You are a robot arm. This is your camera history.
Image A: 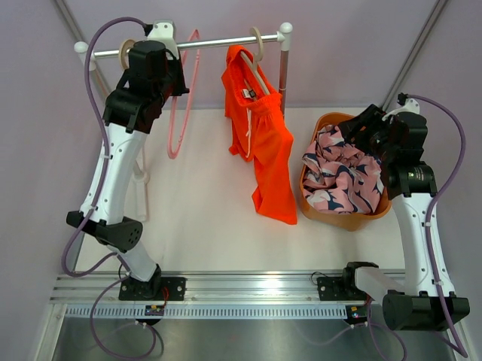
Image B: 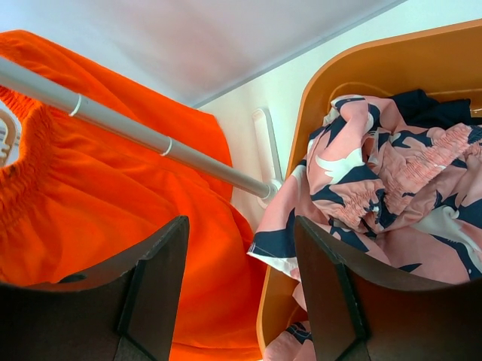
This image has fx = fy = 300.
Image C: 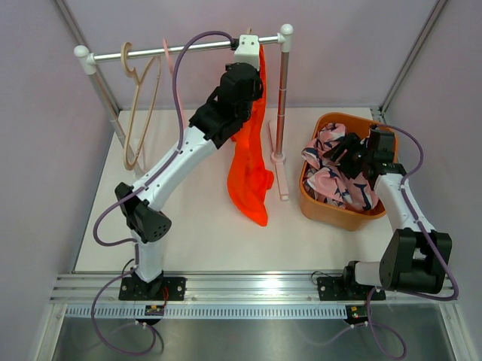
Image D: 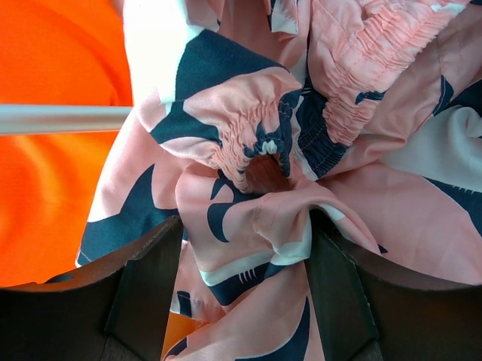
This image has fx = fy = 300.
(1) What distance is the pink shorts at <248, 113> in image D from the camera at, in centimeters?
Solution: 10.6
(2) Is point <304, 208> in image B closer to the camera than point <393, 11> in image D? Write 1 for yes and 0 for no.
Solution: 0
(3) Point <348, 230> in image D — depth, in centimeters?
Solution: 10.8
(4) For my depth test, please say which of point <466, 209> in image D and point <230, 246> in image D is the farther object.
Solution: point <466, 209> in image D
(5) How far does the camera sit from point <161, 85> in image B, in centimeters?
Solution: 69.0
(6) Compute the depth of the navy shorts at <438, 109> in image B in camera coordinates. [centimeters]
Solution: 34.5
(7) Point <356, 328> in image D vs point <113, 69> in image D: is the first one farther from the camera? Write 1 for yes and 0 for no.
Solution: 0
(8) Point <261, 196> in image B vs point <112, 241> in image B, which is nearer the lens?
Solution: point <112, 241> in image B
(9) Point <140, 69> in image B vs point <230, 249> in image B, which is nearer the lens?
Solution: point <230, 249> in image B
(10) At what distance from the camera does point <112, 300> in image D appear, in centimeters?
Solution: 7.2
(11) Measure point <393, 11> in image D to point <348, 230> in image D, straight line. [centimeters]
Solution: 8.4
